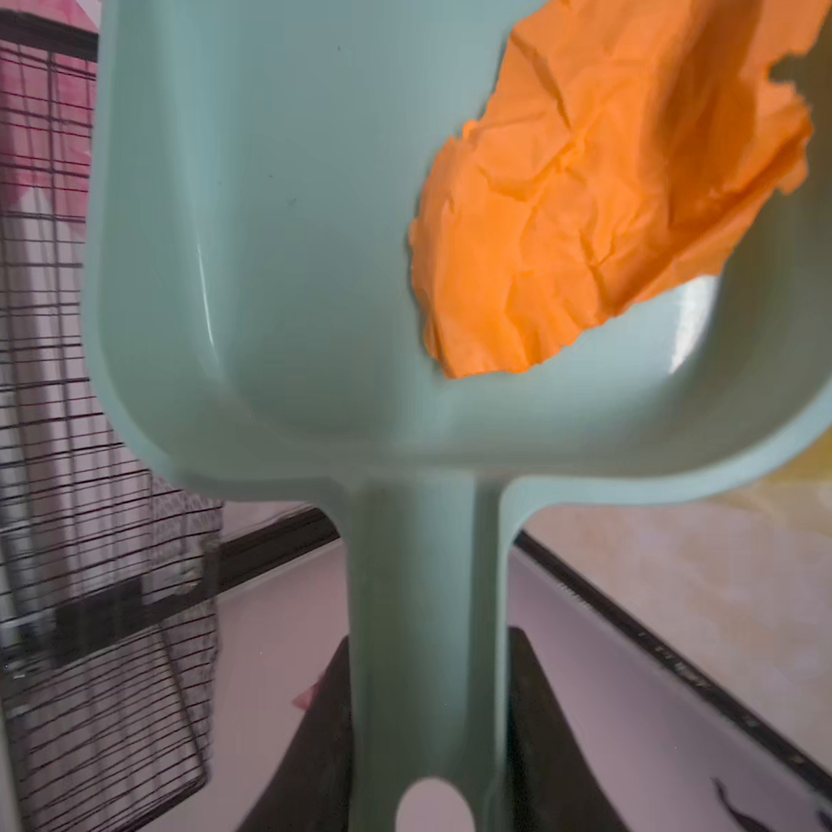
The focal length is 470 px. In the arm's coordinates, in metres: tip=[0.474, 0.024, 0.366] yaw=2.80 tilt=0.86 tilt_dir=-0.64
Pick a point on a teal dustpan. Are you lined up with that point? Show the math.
Teal dustpan: at (281, 114)
Spot straight below the gripper: (791, 387)
Gap right in the picture ≈ -0.064 m
Gap up in the picture ≈ 0.110 m
Picture right, in the arm's axes = (cos(yaw), sin(yaw)) = (cos(2.80), sin(2.80)) = (-0.942, 0.335)
Picture up, in the arm's axes = (-sin(yaw), cos(yaw)) = (-0.335, -0.942)
Move = gap right × picture right + gap up × picture up = -0.064 × (-0.942, 0.335) + 0.110 × (-0.335, -0.942) = (0.023, -0.125) m
Goal = tip + move = (0.474, 0.024) + (0.023, -0.125) = (0.497, -0.101) m
Length of the move = √(0.023² + (-0.125)²) = 0.127 m
Lined up (within 0.02 m)? 0.127 ≥ 0.02, so no
